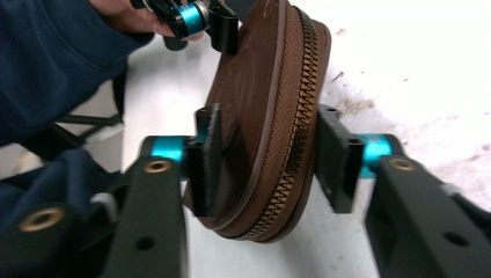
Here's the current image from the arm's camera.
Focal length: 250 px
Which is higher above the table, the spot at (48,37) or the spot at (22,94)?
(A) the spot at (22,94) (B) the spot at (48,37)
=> (B)
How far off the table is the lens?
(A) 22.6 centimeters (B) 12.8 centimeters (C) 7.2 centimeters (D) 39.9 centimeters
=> (B)
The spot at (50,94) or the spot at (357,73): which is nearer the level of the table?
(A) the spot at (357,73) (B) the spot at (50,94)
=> (A)
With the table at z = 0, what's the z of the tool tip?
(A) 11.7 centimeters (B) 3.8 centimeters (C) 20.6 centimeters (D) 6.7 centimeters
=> (B)
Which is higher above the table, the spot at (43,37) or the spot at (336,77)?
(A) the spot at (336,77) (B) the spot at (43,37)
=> (B)
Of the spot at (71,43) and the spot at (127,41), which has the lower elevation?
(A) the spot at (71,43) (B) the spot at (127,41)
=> (B)
